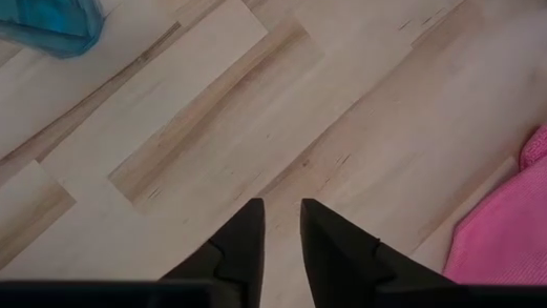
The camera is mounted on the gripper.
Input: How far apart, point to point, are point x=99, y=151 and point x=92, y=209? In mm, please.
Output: Approximately 46 mm.
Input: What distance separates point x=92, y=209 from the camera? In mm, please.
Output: Approximately 258 mm.
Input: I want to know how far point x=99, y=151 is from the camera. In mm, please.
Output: Approximately 257 mm.
